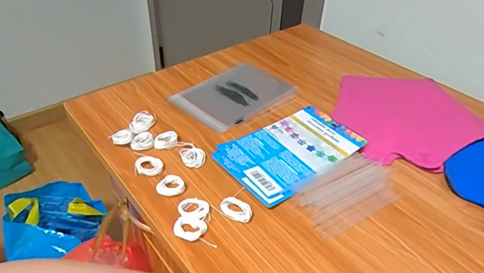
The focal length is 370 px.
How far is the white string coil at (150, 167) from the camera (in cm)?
46.6
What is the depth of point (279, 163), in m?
0.50
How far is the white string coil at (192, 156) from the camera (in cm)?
48.2
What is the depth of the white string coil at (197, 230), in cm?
39.2
